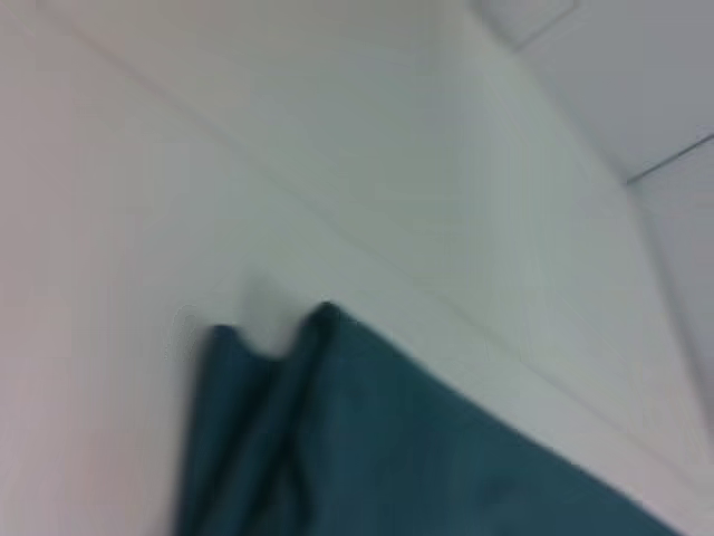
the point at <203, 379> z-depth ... 29 cm
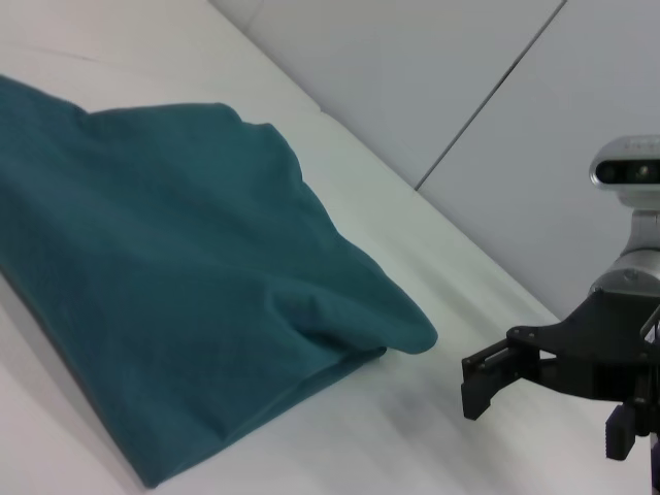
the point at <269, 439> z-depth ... 30 cm
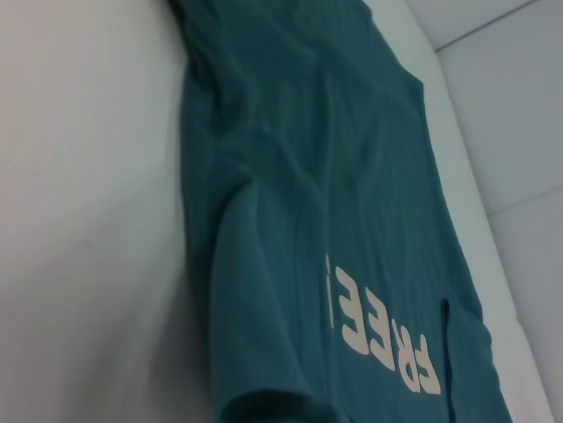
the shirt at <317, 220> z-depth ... 36 cm
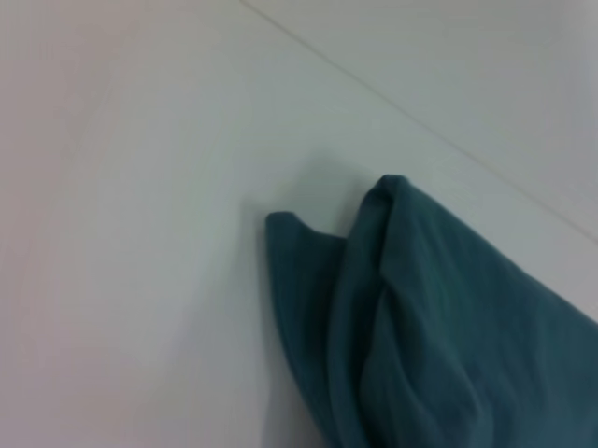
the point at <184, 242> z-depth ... 23 cm
